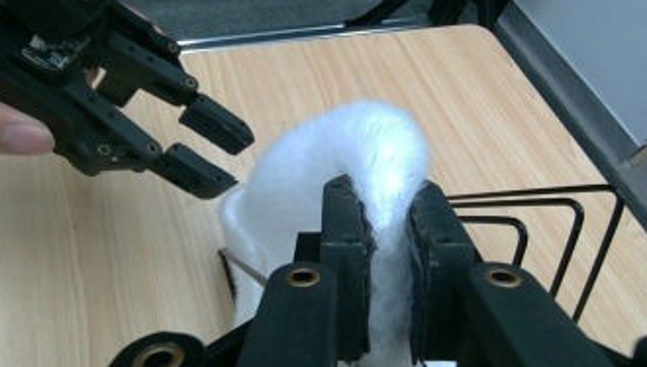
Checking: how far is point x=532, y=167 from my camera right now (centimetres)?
41.6 centimetres.

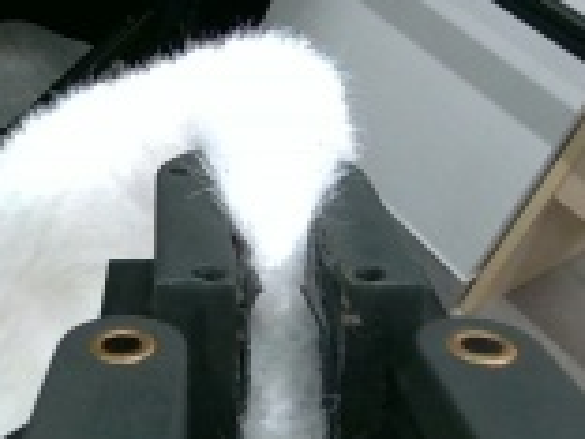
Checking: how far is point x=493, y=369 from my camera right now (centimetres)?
7.1 centimetres.

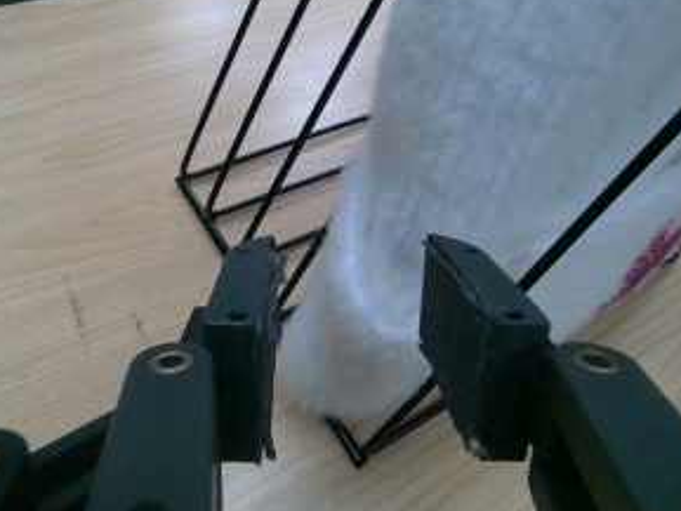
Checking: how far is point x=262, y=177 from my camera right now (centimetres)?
26.6 centimetres.

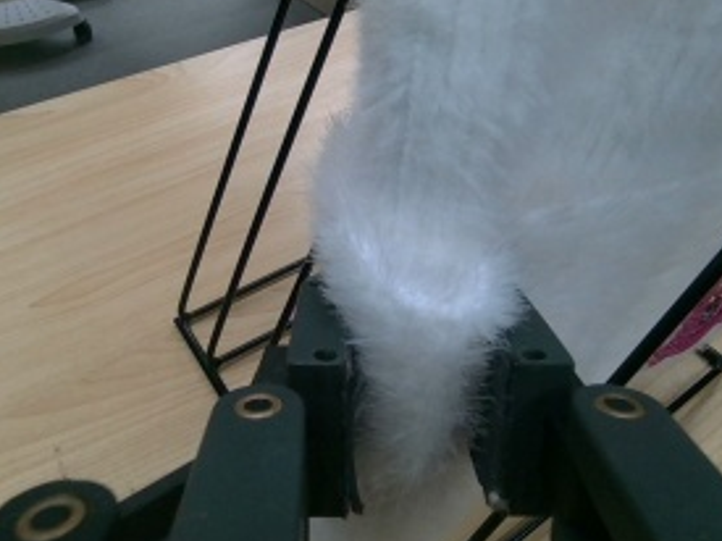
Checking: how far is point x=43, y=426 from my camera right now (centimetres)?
22.5 centimetres.

